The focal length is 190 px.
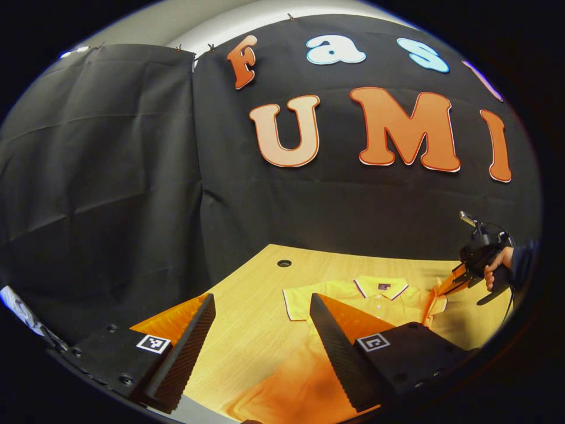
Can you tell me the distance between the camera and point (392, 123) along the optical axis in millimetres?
474

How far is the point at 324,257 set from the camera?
2.349 ft

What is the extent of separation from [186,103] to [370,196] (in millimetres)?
931

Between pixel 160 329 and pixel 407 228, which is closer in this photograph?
pixel 160 329

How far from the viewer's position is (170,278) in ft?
2.371

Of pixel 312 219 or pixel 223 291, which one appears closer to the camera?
pixel 223 291

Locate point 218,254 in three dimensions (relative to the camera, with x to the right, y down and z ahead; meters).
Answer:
(-0.333, 0.257, 0.928)

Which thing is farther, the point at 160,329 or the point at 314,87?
the point at 314,87

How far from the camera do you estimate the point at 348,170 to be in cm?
61.3

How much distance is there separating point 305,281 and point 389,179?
0.484 metres

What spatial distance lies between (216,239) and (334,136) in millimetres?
757

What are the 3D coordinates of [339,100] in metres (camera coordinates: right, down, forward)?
(0.211, -0.438, 0.528)

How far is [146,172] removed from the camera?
23.37 inches

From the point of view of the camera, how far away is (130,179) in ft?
1.762

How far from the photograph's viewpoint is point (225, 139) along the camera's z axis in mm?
732

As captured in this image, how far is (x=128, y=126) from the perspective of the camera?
18.61 inches

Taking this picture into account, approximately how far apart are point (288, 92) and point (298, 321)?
84.8 cm

